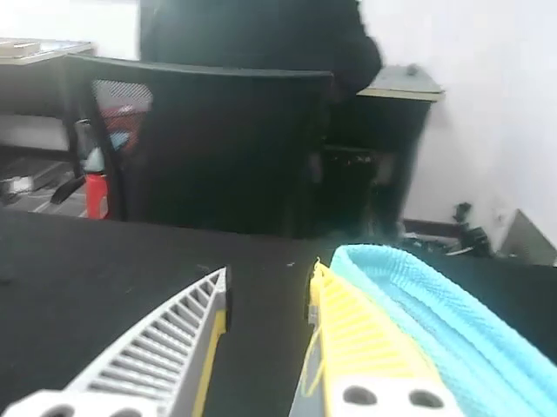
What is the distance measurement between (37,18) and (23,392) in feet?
7.504

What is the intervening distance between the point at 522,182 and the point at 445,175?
0.310m

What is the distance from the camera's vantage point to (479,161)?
151.1 cm

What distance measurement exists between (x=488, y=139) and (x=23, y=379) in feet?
5.144

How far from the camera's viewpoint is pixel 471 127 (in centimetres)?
149.1

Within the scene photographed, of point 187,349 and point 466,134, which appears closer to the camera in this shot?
point 187,349

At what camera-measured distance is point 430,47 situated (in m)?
1.525

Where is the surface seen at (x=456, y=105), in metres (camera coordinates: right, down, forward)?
(0.709, -0.371, 1.506)

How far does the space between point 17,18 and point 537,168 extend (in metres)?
2.443

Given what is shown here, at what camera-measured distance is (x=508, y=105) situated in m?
1.372

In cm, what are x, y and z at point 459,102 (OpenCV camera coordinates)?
(71.7, -38.2, 149.5)

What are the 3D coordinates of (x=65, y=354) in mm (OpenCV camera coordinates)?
(-175, 130, 342)

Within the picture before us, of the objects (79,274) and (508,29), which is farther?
(508,29)

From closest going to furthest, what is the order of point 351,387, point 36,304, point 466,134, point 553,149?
point 351,387 → point 36,304 → point 553,149 → point 466,134

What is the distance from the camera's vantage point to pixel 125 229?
0.515 m

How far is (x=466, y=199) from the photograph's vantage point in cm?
159.0

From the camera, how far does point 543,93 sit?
3.933 ft

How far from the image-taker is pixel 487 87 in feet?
4.656

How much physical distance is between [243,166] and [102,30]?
179.0 centimetres

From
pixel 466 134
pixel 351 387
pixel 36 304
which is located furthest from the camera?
pixel 466 134

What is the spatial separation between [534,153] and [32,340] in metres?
1.399

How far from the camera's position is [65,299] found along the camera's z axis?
0.400 metres

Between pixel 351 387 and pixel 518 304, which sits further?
pixel 518 304
